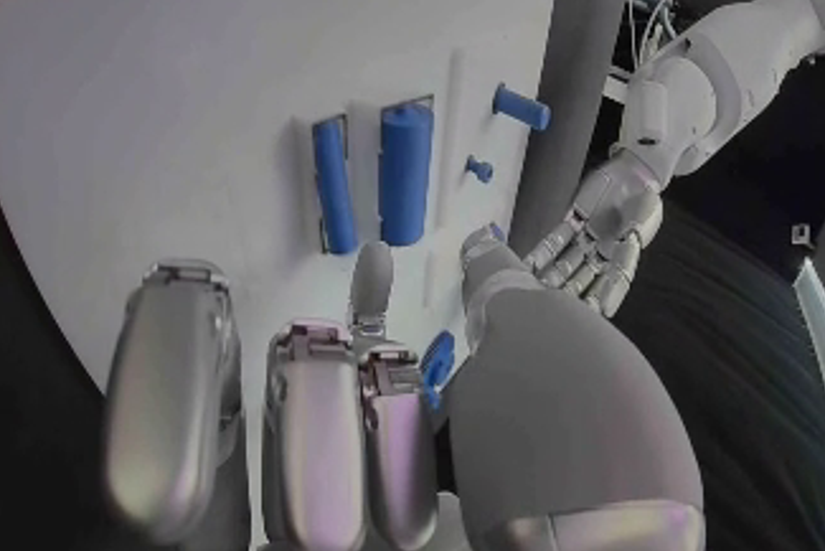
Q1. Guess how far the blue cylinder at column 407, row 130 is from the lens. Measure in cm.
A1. 15.4 cm

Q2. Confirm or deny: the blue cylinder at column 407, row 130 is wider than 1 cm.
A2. Yes

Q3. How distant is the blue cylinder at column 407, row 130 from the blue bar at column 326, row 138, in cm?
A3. 4.0 cm

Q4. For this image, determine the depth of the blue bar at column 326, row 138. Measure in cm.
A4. 13.4 cm

